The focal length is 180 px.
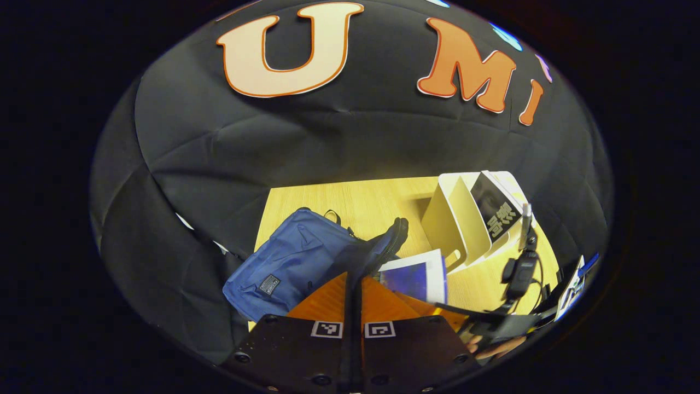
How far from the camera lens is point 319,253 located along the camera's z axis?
0.36m

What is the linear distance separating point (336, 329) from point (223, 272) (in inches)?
32.62

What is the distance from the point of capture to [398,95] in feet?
1.09

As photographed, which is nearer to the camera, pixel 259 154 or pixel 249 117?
pixel 249 117

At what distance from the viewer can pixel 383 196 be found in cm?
60.6

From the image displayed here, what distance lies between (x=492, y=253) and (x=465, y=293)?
15.9 cm

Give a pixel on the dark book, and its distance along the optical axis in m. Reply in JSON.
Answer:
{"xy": [495, 210], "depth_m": 0.336}

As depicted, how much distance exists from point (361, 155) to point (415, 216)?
285mm

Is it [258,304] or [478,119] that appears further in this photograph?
[478,119]

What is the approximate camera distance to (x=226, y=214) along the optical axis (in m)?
0.58

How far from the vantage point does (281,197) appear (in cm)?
59.9

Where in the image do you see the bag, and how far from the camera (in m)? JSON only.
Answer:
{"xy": [295, 257], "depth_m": 0.348}

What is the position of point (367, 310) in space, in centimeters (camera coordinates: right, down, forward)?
(1.0, 7.2, 8.3)

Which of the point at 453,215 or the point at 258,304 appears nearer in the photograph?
the point at 258,304

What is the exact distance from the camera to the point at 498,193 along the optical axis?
322 millimetres

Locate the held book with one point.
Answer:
[418,276]

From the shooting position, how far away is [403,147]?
0.50 metres

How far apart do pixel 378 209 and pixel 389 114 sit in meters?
0.34

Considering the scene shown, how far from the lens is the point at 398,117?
0.40m

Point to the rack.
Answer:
(459, 224)

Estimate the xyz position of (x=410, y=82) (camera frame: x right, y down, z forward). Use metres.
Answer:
(0.139, -0.311, 0.296)
